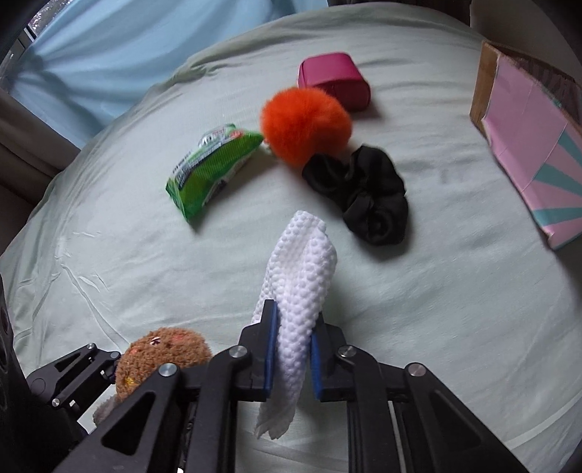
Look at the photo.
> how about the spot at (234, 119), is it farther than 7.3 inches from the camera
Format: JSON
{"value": true}
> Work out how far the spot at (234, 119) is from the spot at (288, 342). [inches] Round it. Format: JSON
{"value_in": 11}
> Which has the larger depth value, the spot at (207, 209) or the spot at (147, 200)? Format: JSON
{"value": "spot at (147, 200)"}
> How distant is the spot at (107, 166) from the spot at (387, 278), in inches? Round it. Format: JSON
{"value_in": 21}
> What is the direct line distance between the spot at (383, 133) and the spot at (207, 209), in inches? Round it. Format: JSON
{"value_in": 7}
